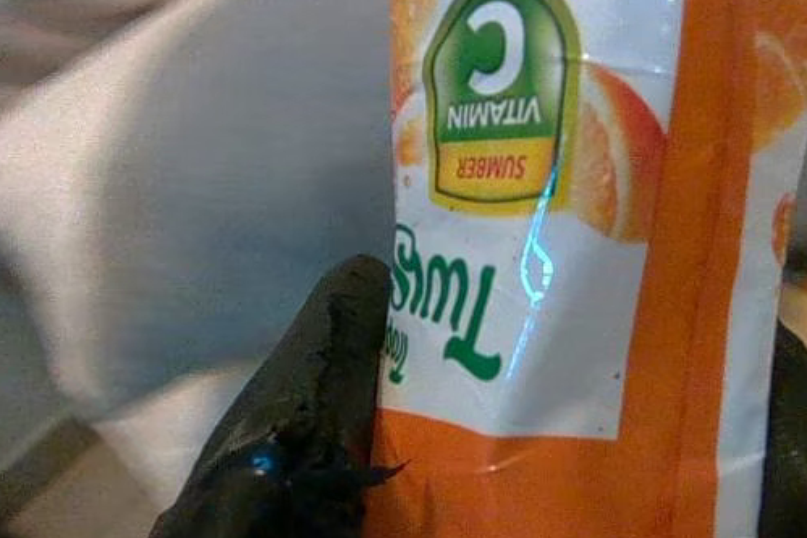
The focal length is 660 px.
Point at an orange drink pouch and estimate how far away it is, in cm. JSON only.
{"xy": [612, 12], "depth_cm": 5.8}
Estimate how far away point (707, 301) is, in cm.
5.9
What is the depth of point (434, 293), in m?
0.065
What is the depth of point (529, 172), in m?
0.060
